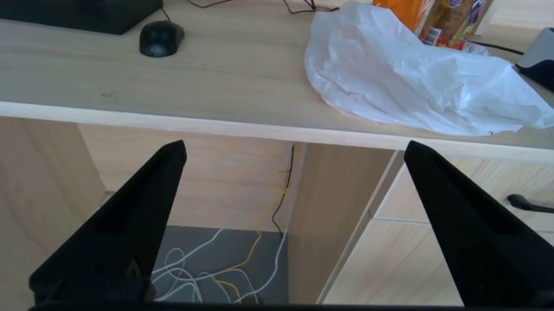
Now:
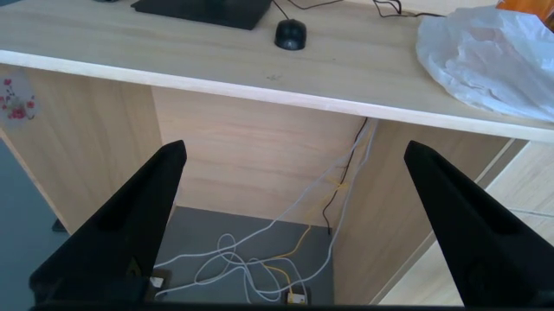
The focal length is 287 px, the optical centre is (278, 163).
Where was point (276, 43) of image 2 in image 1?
[140, 50]
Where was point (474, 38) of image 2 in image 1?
[342, 36]
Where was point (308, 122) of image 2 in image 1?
hidden
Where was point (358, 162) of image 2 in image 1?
[300, 166]
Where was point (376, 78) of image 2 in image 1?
[246, 85]
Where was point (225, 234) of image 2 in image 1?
[174, 249]
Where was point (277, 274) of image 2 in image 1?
[227, 287]
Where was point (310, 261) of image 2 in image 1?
[262, 270]
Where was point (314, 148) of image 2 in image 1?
[253, 153]
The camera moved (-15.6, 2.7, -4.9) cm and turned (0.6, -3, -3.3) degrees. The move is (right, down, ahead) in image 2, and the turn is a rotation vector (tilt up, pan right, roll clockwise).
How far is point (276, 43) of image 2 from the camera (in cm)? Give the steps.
Match in image 1: (140, 50)
Lens distortion: small
Without the rotation = (140, 50) rotated by (-0.6, 3, 3.3) degrees = (165, 49)
Parallax in x = 165 - 276 = -111 px
Pixels from centre = 165 - 278 = -113 px
Depth = (focal length · move right - pixels from centre · move ahead) / parallax = (287 · (-15.6) - (-113) · (-4.9)) / (-111) = (-4477.2 - 553.7) / (-111) = -5030.9 / (-111) = 45.3 cm
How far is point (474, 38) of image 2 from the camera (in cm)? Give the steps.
Match in image 1: (342, 36)
Lens distortion: small
Without the rotation = (342, 36) rotated by (-0.6, 3, 3.3) degrees = (365, 42)
Parallax in x = 365 - 474 = -109 px
Pixels from centre = 365 - 278 = 87 px
Depth = (focal length · move right - pixels from centre · move ahead) / parallax = (287 · (-15.6) - 87 · (-4.9)) / (-109) = (-4477.2 - (-426.3)) / (-109) = -4050.9 / (-109) = 37.2 cm
